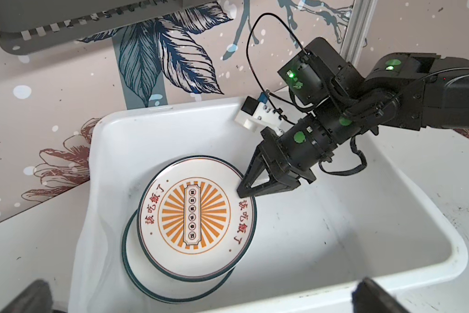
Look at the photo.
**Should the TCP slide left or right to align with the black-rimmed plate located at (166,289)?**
left

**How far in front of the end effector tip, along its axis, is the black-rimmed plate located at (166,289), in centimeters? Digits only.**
22.6

